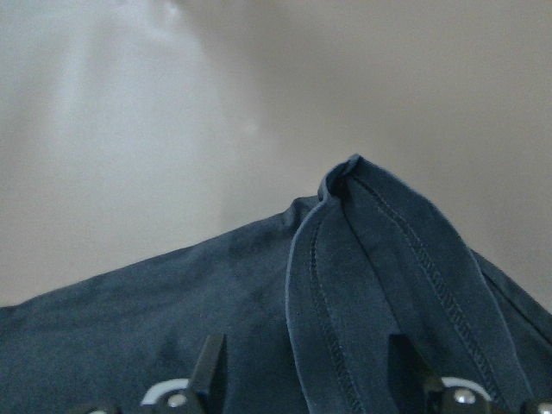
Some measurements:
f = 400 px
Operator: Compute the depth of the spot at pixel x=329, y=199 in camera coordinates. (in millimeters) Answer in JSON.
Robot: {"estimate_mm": 194}
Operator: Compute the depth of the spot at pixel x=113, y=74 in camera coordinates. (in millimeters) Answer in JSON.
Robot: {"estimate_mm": 276}
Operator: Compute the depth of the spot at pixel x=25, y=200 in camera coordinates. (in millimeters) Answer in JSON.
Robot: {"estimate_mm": 226}
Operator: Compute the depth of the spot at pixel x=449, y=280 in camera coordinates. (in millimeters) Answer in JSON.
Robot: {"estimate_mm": 177}
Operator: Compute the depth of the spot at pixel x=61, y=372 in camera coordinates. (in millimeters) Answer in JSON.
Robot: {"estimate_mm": 175}
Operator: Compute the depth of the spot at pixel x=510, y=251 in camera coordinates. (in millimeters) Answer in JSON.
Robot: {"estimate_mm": 198}
